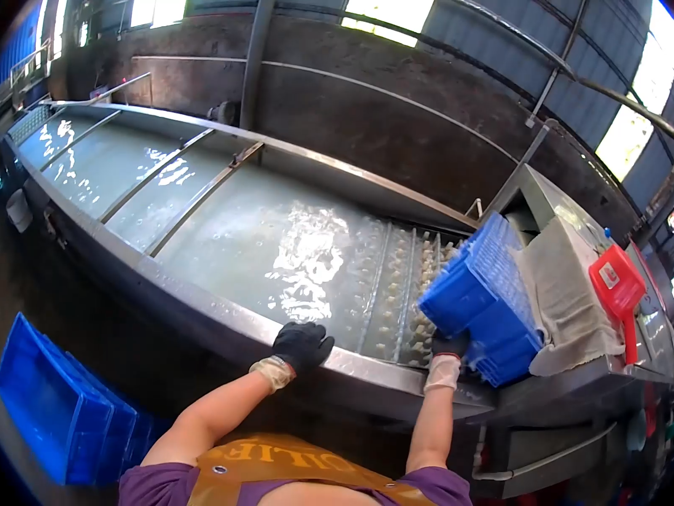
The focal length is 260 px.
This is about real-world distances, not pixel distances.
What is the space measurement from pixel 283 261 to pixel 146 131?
112.9 cm

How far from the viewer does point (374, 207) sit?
101.1 centimetres

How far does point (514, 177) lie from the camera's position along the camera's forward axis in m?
0.831

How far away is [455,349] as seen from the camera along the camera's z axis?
49.2 centimetres

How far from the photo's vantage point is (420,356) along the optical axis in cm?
66.8

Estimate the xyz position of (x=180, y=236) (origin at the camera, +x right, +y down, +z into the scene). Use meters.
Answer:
(-0.513, -0.052, 0.739)

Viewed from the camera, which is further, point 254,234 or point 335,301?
point 254,234

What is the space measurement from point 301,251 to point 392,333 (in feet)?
1.248

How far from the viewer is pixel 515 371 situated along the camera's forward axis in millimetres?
505

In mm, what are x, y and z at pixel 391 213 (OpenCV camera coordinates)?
(215, -157, 1010)

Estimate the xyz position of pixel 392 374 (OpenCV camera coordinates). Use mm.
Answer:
(120, 267, 516)

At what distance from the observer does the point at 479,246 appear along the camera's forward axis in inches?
22.04

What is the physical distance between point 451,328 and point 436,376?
153 mm

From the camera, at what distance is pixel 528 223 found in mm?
834

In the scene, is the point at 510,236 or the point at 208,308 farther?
the point at 510,236

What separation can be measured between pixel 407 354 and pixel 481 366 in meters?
0.213

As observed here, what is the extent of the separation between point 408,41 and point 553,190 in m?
2.287

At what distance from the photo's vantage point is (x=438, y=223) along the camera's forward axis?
3.281 feet

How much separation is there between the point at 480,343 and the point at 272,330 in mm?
484

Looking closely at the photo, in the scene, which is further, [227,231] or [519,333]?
[227,231]

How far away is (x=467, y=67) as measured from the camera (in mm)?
1852
